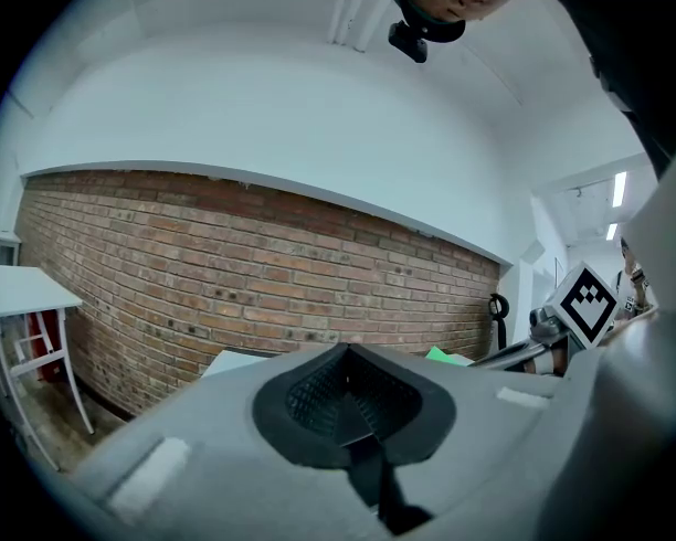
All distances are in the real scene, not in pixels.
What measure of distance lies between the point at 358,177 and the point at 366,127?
0.980 ft

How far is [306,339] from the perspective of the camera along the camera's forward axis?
671 mm

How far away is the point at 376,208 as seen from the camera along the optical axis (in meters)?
0.65

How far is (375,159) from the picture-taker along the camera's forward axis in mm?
628

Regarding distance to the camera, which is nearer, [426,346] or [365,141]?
[365,141]

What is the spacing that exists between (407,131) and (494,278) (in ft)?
4.22

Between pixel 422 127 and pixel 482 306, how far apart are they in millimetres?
1301

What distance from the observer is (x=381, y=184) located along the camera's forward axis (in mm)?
633

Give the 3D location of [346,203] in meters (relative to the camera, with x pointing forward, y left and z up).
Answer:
(0.652, -0.033, 0.275)

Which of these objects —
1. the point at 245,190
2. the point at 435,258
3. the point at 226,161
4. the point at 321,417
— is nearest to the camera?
the point at 321,417

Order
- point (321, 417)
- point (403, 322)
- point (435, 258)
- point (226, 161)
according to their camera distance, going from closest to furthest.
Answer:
point (321, 417) < point (226, 161) < point (403, 322) < point (435, 258)

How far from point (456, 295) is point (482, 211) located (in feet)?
1.93

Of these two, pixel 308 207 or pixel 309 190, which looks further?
pixel 308 207

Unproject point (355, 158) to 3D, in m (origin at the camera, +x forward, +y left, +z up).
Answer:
(0.603, -0.068, 0.462)

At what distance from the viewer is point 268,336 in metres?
0.63

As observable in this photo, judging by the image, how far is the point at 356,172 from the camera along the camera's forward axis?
23.76 inches

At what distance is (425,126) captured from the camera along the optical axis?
0.73 meters

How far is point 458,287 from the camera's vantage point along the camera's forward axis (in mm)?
927

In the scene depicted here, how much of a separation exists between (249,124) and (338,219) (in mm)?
557

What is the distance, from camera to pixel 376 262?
76.8cm

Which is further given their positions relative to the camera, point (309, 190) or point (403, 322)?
point (403, 322)

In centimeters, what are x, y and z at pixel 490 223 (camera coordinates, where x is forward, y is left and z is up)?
(87.7, -106.0, 31.8)

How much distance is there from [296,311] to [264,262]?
0.24 m
